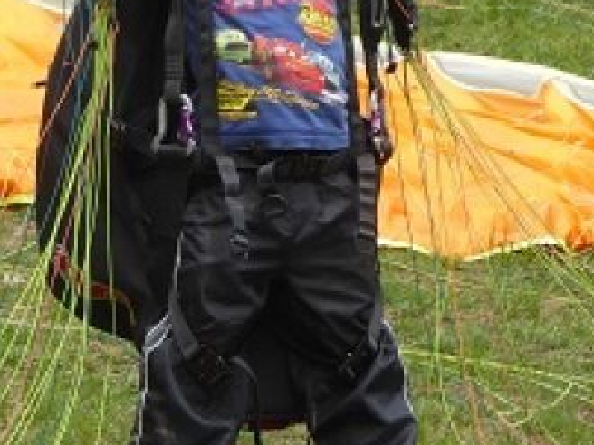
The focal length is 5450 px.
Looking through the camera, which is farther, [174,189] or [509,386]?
[509,386]

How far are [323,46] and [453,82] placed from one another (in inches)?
284

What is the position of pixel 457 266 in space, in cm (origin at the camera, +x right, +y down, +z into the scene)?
(44, 12, 1494)

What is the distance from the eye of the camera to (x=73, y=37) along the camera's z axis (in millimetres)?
10437

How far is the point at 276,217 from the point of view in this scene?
9.99m

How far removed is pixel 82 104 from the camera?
10.3m

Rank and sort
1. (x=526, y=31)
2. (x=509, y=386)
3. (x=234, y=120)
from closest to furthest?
(x=234, y=120) → (x=509, y=386) → (x=526, y=31)

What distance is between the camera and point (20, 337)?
1300 centimetres

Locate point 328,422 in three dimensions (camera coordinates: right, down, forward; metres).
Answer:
(0.06, 0.38, 10.34)

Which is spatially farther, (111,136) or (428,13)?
(428,13)

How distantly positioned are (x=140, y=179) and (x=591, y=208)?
579 cm

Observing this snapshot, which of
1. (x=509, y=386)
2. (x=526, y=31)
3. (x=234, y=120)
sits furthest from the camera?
(x=526, y=31)

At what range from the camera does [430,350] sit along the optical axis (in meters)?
13.5

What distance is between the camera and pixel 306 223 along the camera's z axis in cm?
1000

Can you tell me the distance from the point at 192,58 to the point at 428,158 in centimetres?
637

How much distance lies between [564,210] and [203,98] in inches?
232

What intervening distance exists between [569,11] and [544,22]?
0.44m

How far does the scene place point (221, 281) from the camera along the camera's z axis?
9.94m

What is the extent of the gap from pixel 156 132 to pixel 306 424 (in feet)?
2.24

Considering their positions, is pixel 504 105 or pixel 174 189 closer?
pixel 174 189

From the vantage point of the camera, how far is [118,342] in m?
13.1

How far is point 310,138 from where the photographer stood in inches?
395

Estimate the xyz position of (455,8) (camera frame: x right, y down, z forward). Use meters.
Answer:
(0.60, -0.82, 20.77)
